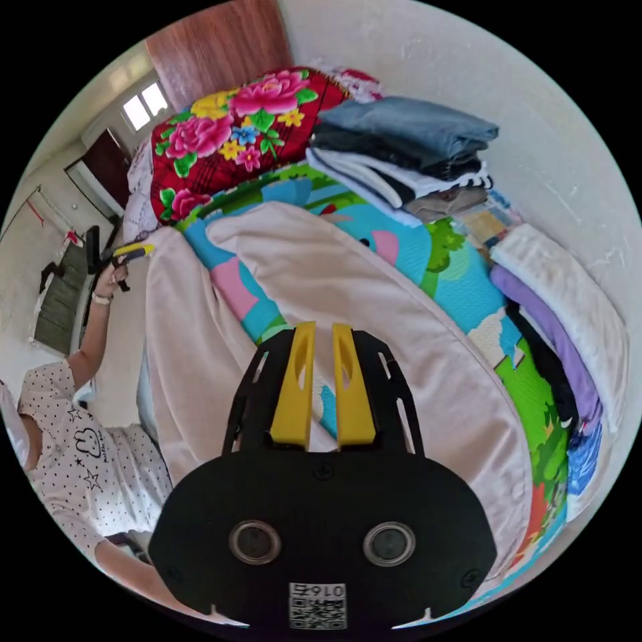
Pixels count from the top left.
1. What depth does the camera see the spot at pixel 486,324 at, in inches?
Close to 11.5 in.
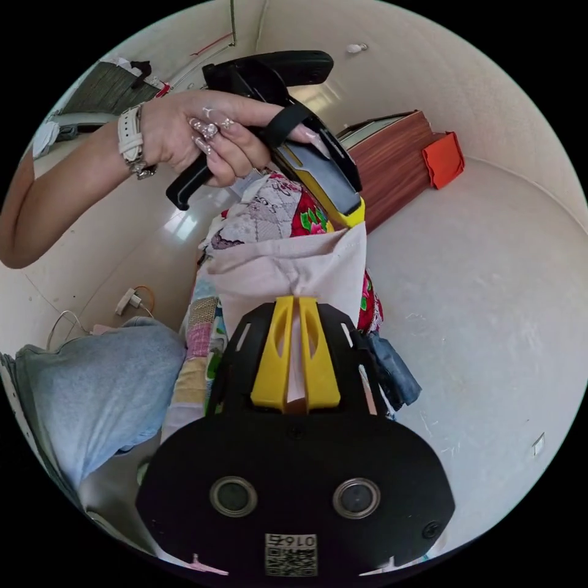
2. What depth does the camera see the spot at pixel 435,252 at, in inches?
Close to 48.5 in.
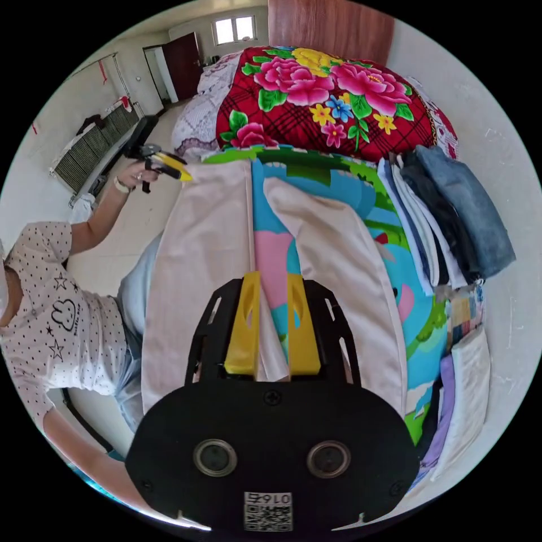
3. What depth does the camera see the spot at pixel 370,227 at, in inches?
Close to 15.4 in.
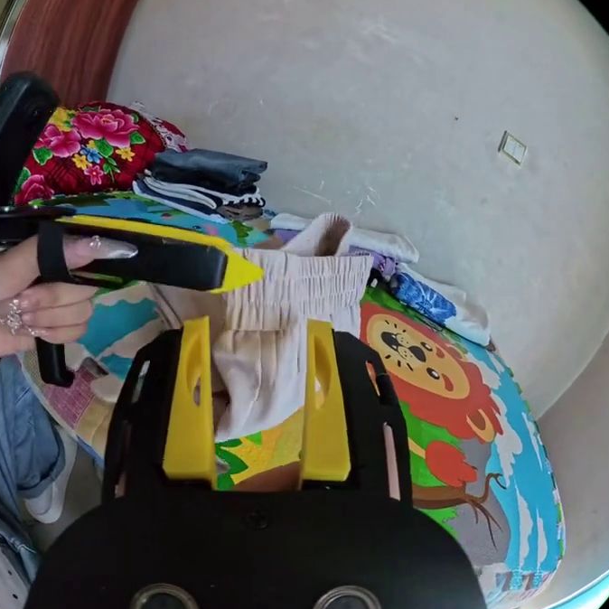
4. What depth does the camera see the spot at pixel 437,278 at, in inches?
Close to 51.7 in.
